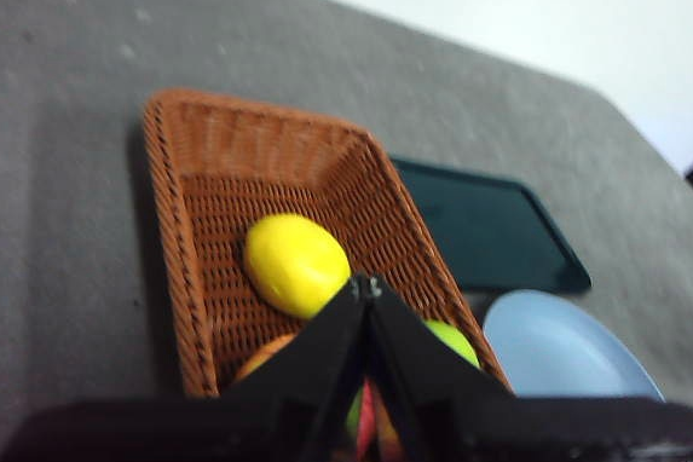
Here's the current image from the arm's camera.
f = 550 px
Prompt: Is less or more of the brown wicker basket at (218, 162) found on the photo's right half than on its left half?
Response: less

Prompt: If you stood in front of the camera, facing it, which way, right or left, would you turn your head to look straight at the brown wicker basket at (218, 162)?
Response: right

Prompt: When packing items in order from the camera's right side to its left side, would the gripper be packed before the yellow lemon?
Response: yes

